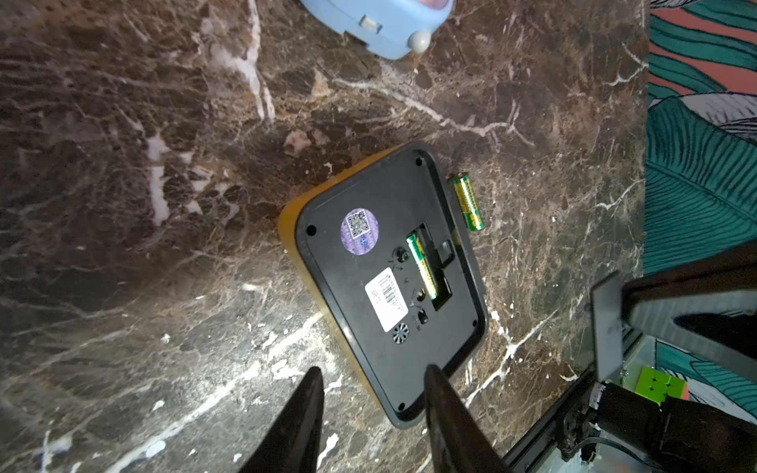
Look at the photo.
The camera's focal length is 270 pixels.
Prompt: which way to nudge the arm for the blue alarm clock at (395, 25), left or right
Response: Right.

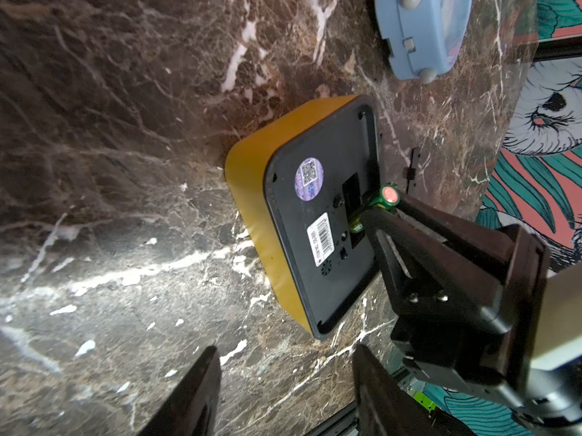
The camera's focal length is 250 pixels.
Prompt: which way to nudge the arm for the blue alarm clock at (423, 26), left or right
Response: Right.

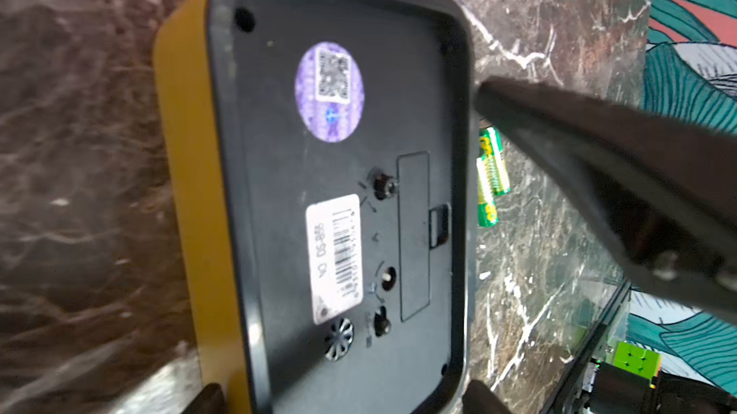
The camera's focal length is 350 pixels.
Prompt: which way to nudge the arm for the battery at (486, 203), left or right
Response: Right.

